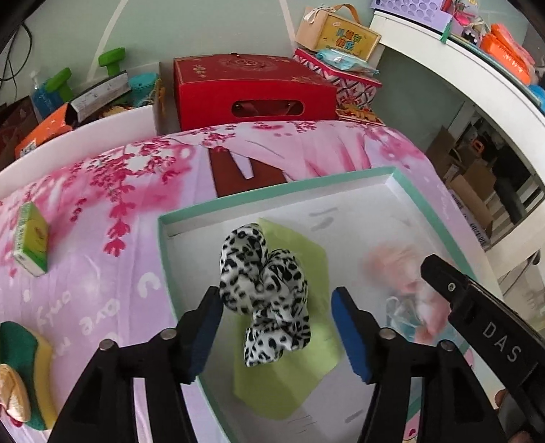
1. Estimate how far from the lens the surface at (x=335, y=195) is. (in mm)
243
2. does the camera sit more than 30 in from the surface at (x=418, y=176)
no
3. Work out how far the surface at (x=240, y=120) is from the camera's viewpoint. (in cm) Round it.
37
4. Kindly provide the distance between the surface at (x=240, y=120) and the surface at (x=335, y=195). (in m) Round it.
0.23
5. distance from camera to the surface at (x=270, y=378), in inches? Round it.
5
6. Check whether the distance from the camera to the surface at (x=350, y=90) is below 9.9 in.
no
